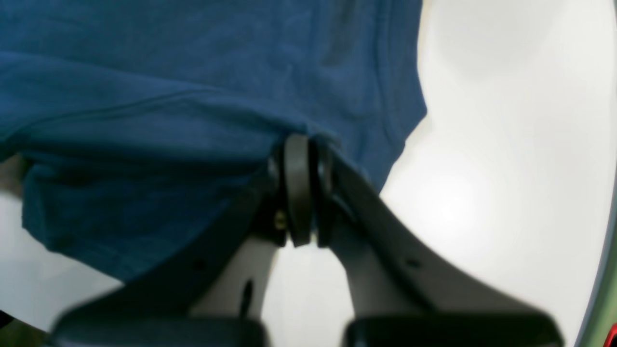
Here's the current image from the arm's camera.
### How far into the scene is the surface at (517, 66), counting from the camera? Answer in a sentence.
The surface at (517, 66) is at a depth of 16.8 centimeters.

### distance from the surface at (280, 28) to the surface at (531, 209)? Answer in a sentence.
In the real scene, the surface at (280, 28) and the surface at (531, 209) are separated by 19.8 centimeters, point to point.

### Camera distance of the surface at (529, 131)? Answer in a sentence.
The distance from the camera to the surface at (529, 131) comes out to 17.1 centimeters.

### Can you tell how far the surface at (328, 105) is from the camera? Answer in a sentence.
In camera coordinates, the surface at (328, 105) has a depth of 14.7 centimeters.

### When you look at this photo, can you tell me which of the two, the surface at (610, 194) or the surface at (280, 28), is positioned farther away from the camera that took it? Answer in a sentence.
Comparing how far the surface at (610, 194) and the surface at (280, 28) are from the camera, the farther is the surface at (610, 194).

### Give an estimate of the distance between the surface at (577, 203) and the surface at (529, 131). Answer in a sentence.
distance from the surface at (577, 203) to the surface at (529, 131) is roughly 6.0 centimeters

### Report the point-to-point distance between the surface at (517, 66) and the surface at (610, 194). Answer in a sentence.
As the crow flies, the surface at (517, 66) to the surface at (610, 194) is 10.9 centimeters.

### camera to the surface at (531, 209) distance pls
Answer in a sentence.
Along the camera's viewing axis, the surface at (531, 209) is 17.5 centimeters out.

